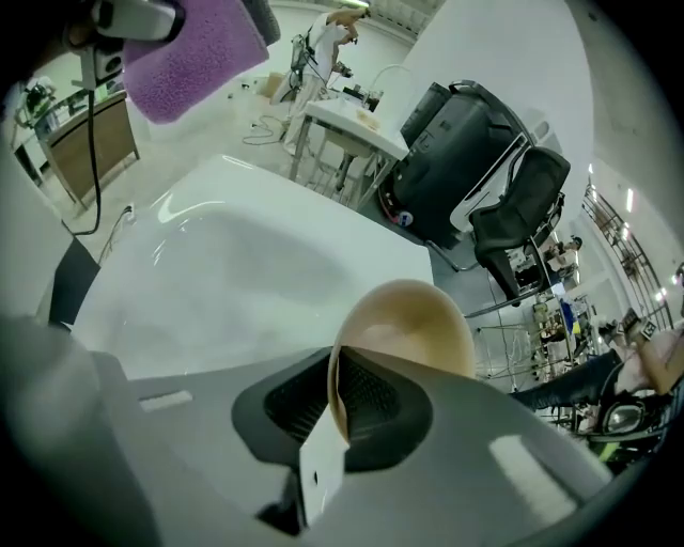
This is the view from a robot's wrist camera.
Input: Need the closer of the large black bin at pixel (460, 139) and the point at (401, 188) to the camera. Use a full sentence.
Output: Looking at the large black bin at pixel (460, 139) and the point at (401, 188), what sits nearer the lens is the large black bin at pixel (460, 139).
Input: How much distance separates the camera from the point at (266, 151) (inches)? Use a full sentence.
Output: The point at (266, 151) sits 61.2 inches from the camera.
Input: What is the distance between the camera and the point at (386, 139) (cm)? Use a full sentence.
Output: The distance from the camera to the point at (386, 139) is 56.1 centimetres.
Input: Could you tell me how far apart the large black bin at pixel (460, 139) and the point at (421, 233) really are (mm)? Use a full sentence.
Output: Measured in 3D, the distance from the large black bin at pixel (460, 139) to the point at (421, 233) is 718 millimetres.
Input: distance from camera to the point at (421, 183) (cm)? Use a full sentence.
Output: The depth of the point at (421, 183) is 90.3 centimetres.
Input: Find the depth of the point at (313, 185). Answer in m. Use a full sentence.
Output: The range from the camera to the point at (313, 185) is 1.429 metres.
